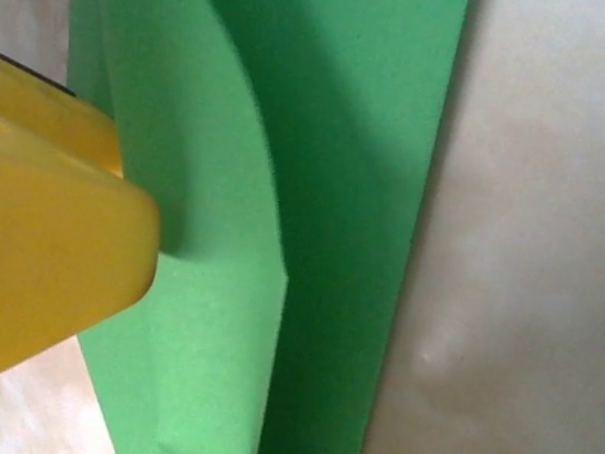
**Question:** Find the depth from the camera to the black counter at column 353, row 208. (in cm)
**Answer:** Not visible.

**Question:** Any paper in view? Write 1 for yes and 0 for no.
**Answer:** 1

